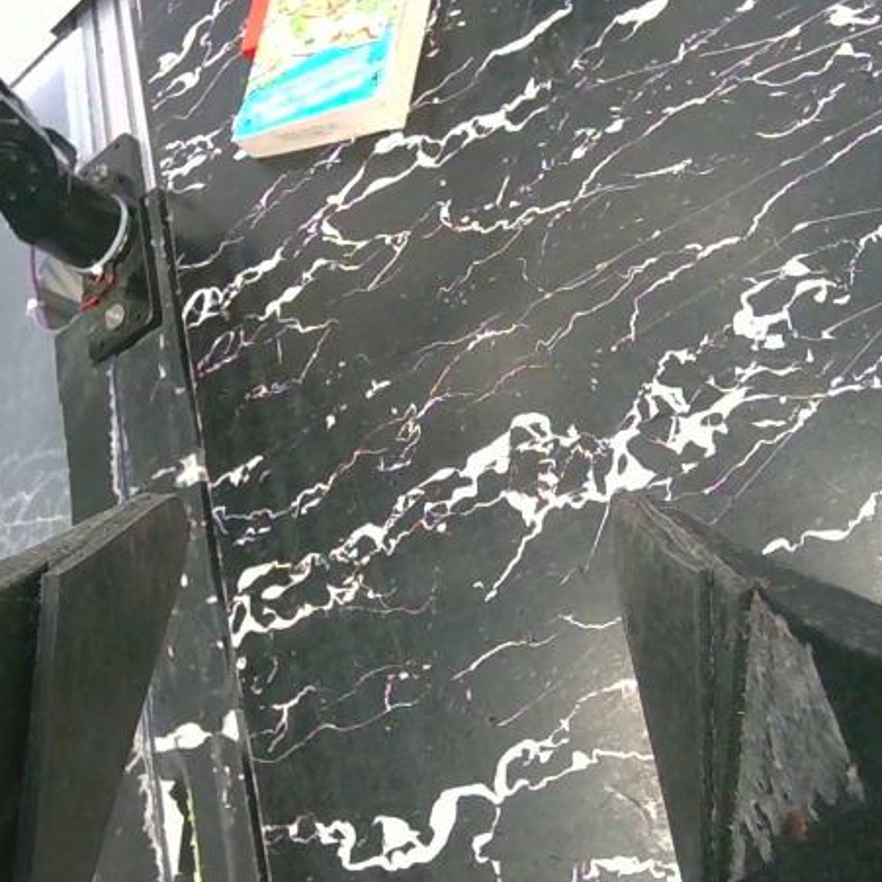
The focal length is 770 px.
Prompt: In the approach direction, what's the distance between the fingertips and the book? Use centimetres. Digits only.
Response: 39.4

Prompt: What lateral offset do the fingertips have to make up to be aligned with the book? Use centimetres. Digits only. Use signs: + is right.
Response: -4.7

